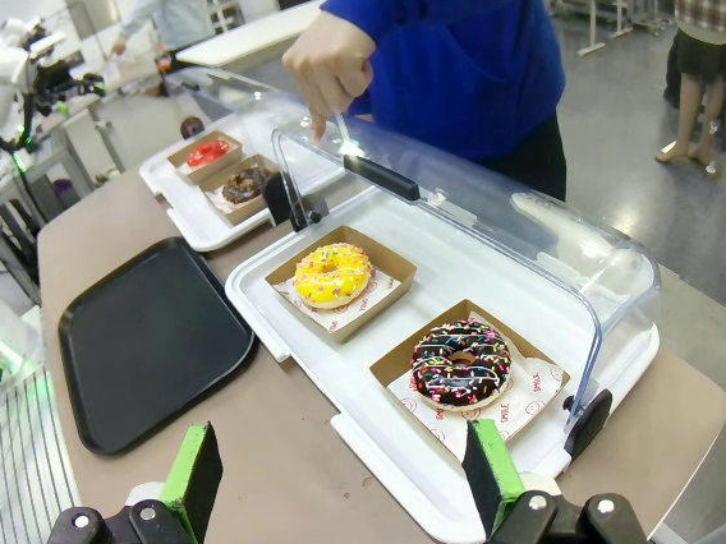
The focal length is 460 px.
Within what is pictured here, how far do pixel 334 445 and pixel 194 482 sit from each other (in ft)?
1.110

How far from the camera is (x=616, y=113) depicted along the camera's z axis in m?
2.268

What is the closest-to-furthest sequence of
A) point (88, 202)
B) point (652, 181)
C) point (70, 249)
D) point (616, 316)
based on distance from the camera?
1. point (616, 316)
2. point (70, 249)
3. point (88, 202)
4. point (652, 181)

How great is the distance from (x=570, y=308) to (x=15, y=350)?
0.995 metres

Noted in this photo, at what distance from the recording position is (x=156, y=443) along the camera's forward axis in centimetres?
46.3

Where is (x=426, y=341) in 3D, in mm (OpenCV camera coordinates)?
(61, 67, 439)

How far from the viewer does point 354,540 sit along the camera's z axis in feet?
1.150

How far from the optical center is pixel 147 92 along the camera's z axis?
3728mm

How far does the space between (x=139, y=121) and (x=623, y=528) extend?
397.4 cm

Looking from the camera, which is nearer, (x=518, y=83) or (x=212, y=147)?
(x=518, y=83)

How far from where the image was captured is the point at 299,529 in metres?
0.368

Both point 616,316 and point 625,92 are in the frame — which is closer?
point 616,316

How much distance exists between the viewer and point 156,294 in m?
0.650

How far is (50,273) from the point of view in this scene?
0.766 meters

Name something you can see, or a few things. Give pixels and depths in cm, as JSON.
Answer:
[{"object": "yellow donut", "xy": [334, 276], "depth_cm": 53.0}]

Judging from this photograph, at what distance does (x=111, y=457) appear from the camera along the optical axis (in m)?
0.456

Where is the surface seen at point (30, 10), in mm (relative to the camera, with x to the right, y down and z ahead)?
(-3401, -2696, 3274)

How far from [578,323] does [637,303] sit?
17.5 cm
